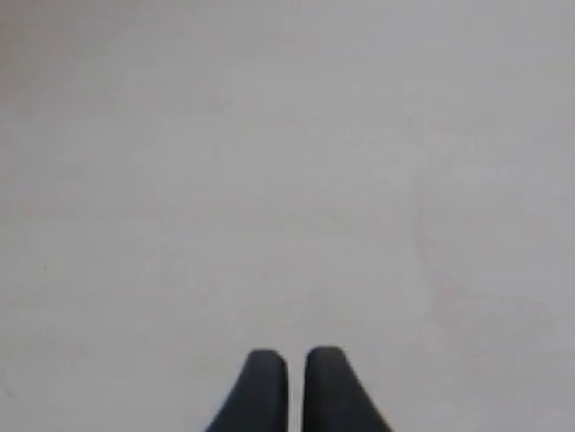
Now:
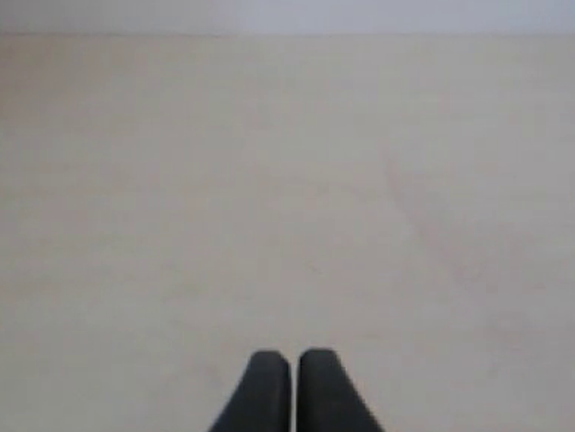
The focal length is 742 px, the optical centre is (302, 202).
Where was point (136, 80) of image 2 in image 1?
[157, 35]
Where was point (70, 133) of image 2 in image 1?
[86, 121]
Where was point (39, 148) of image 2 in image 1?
[55, 143]
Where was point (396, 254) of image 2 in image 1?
[414, 327]
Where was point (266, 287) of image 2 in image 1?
hidden
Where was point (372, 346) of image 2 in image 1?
out of view
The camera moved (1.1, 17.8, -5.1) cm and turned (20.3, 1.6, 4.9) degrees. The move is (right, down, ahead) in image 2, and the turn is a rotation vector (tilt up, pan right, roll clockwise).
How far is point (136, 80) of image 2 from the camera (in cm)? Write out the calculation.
Same point in image 1: (157, 35)
Lens distortion: small
With the camera's turn undone = (157, 35) rotated by (-20.3, -1.6, -4.9) degrees = (135, 315)
Parallax in y = 315 − 80 = 235 px
Pixels from centre = 315 − 202 = 113 px
Depth = (focal length × move down − pixels from centre × move ahead) ÷ parallax = (742 × 17.8 − 113 × (-5.1)) ÷ 235 = (13207.6 − (-576.3)) ÷ 235 = 13783.9 ÷ 235 = 58.7 cm
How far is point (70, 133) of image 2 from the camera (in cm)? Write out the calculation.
Same point in image 1: (86, 121)
Lens distortion: small
With the camera's turn undone = (86, 121) rotated by (-20.3, -1.6, -4.9) degrees = (62, 409)
Parallax in y = 409 − 133 = 276 px
Pixels from centre = 409 − 202 = 207 px
Depth = (focal length × move down − pixels from centre × move ahead) ÷ parallax = (742 × 17.8 − 207 × (-5.1)) ÷ 276 = (13207.6 − (-1055.7)) ÷ 276 = 14263.3 ÷ 276 = 51.7 cm
